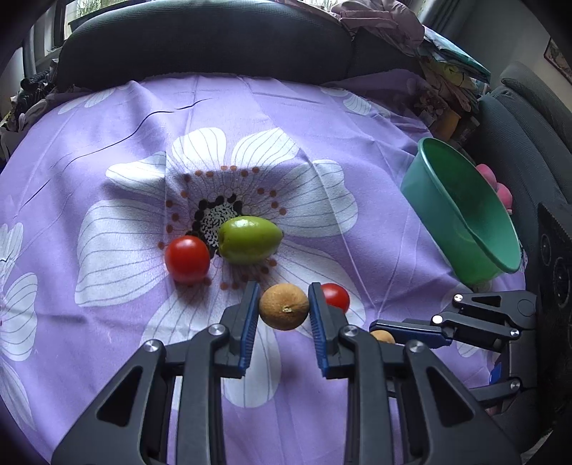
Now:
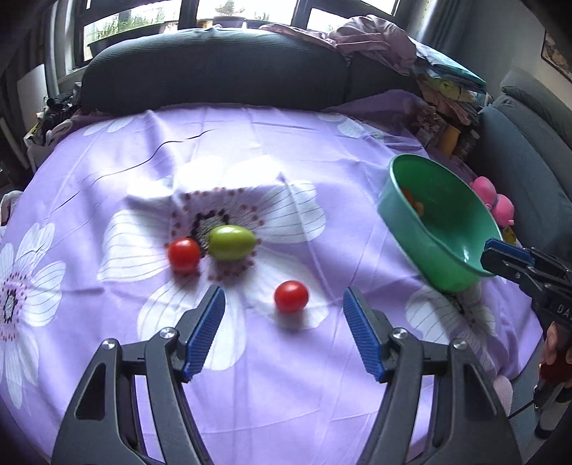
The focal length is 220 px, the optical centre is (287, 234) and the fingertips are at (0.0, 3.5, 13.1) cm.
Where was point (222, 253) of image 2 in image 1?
[240, 253]
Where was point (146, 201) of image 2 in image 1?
[132, 187]
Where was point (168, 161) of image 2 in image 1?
[157, 134]
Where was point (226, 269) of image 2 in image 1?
[243, 273]
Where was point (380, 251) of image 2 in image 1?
[416, 246]
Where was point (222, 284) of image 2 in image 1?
[241, 294]
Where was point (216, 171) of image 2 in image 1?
[221, 146]
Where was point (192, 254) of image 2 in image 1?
[200, 258]
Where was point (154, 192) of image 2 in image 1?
[141, 174]
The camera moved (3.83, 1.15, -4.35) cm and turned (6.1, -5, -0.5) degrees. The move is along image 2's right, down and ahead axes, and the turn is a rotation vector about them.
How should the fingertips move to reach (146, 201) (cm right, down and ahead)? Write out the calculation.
In image 1: (132, 187)
Lens distortion: noticeable, but triangulation still works here
Without the rotation = (132, 187) rotated by (-6.1, 5, 0.5) degrees = (162, 212)
Disparity in x = 162 - 146 = 16 px
Pixels from centre = 162 - 287 = -125 px
Depth = (focal length × move right - pixels from centre × move ahead) / disparity = (220 × 3.83 - (-125) × (-4.35)) / 16 = (842.6 - 543.75) / 16 = 298.85 / 16 = 18.7 cm
Right of the camera ≈ -14.1 cm
Down from the camera ≈ -3.2 cm
Offset = (right, down, depth) - fingertips = (-14.1, -3.2, 18.7) - (0.0, 3.5, 13.1) = (-14.1, -6.7, 5.6) cm
Between the fingers? no
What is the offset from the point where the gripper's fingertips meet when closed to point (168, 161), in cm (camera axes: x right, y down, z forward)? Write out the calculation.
In image 1: (157, 134)
Lens distortion: too large to triangulate
Estimated depth ≈ 24.4 cm
Right of the camera ≈ -15.4 cm
Down from the camera ≈ -9.5 cm
Offset = (right, down, depth) - fingertips = (-15.4, -9.5, 24.4) - (0.0, 3.5, 13.1) = (-15.4, -13.0, 11.3) cm
Between the fingers? no
